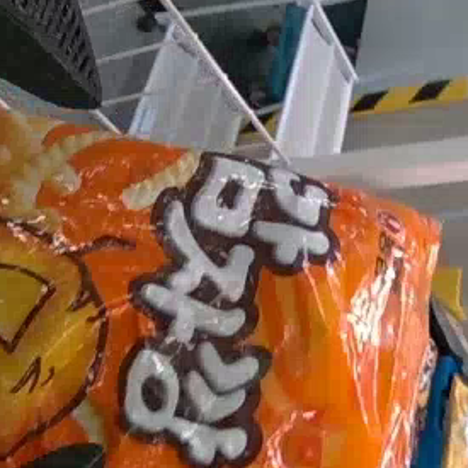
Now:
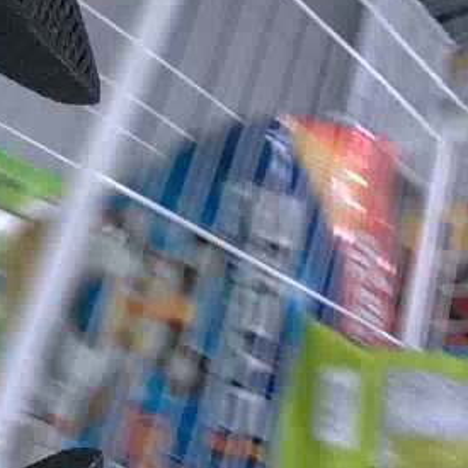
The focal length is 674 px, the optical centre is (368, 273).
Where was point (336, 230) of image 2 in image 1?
out of view
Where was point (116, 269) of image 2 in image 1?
out of view
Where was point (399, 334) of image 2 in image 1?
out of view
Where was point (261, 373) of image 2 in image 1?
out of view
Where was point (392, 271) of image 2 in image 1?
hidden
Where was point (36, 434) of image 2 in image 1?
out of view
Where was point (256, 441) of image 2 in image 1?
out of view
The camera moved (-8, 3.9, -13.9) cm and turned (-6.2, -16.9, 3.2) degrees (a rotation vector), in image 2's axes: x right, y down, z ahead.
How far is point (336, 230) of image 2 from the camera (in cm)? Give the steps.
Match in image 1: out of view, so can't triangulate
Estimated depth ≈ 44.9 cm
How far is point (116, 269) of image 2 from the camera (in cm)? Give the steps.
Match in image 1: out of view, so can't triangulate
Estimated depth ≈ 46.3 cm
